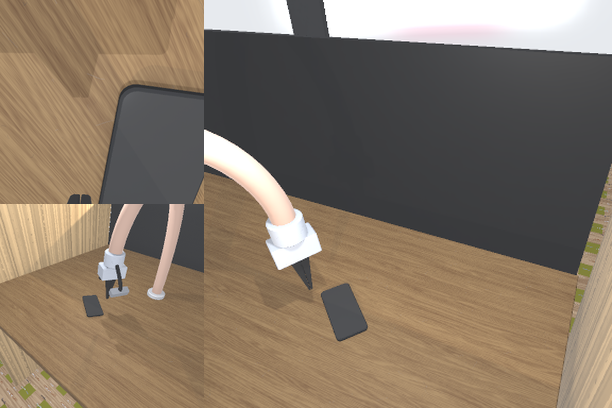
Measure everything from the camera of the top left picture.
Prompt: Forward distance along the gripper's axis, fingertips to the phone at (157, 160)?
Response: 2.4 in in the pointing direction.

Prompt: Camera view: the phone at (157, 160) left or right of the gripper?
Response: From what I can see, right.

